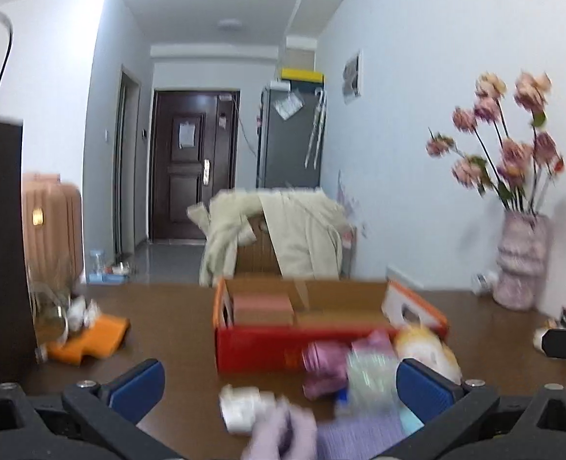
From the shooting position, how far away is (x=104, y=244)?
10.302 feet

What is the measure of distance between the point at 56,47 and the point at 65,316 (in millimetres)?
2869

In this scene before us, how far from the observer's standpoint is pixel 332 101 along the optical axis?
9.498ft

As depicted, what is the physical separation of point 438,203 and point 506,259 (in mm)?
588

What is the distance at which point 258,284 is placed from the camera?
65.0cm

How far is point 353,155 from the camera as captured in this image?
2356 millimetres

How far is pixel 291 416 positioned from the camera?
28.5 centimetres

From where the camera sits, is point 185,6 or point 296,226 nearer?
point 296,226

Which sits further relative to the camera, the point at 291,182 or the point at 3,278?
the point at 291,182

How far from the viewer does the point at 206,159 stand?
476.4cm

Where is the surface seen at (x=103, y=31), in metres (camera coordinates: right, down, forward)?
(-1.486, -1.713, 2.468)

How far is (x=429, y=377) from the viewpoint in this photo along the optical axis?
0.359 feet

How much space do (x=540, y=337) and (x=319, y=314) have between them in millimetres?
426

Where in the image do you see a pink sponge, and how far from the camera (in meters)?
(263, 310), 0.586 meters

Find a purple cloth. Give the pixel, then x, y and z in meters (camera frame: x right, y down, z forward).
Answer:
[354,440], at (0.063, 0.181, 0.275)

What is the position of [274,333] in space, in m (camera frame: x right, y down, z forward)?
(-0.011, 0.125, 0.431)

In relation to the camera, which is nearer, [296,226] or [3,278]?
[3,278]

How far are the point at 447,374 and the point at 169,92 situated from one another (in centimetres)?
495.4

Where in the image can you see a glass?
(49, 308)

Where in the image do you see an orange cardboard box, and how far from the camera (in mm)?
(264, 347), 433 mm

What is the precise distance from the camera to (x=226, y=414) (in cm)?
33.3
